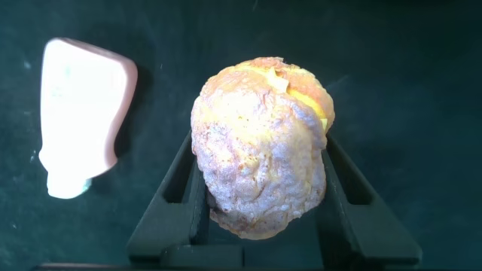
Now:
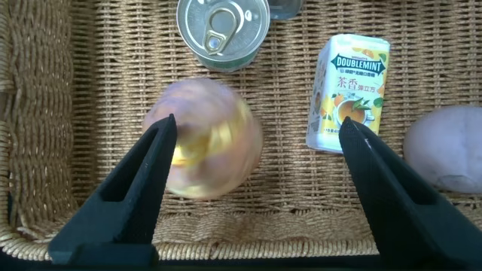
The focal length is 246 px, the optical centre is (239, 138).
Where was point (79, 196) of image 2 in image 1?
out of view
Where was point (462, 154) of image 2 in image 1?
out of view
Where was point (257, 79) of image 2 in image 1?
out of view
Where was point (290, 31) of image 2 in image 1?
out of view
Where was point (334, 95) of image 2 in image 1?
out of view
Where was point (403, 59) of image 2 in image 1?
out of view
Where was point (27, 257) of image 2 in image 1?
out of view
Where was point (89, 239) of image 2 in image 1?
on the gripper
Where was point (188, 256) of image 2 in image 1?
out of view
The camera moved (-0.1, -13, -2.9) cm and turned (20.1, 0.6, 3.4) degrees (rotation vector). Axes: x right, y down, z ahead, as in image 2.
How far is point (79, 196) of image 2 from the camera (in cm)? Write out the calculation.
Match in image 1: out of view, so can't triangulate
Depth by eye ≈ 20.6 cm
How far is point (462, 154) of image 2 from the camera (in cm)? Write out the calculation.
Match in image 1: out of view, so can't triangulate
Depth by eye ≈ 16.0 cm
